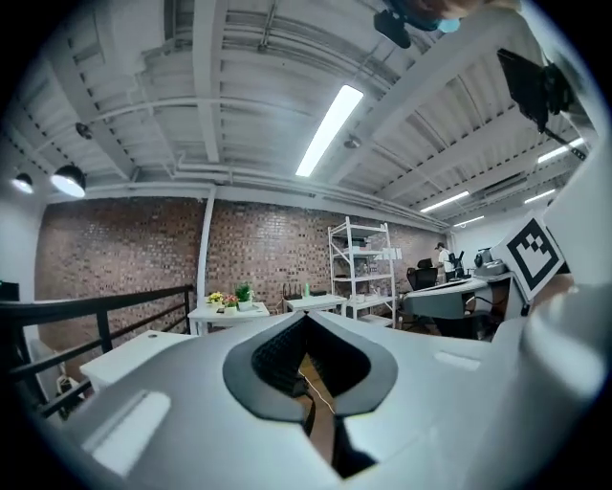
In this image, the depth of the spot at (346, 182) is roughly 9.5 ft.
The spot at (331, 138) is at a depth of 3.9 ft.
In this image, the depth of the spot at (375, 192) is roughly 10.8 ft.
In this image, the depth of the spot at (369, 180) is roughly 9.2 ft.
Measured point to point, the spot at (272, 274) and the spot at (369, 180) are 8.8 ft apart.
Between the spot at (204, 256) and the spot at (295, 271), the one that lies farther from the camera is the spot at (295, 271).
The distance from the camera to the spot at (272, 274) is 7.4 ft.
